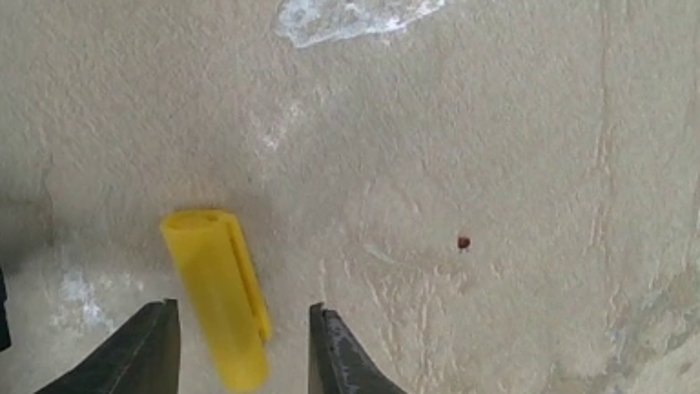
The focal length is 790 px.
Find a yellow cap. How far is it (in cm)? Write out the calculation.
Position in the image: (203, 232)
Edge pixels: (194, 309), (257, 284)
Span in the image = sqrt((257 - 194)^2 + (309 - 284)^2) = 68 px
Actual span ≈ 1.4 cm
Distance from the camera = focal length * actual span / span in the image = 790 * 1.4 / 68 = 16.3 cm
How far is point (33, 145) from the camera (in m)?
0.146
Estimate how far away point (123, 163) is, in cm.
15.1
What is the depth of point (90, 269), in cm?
15.8
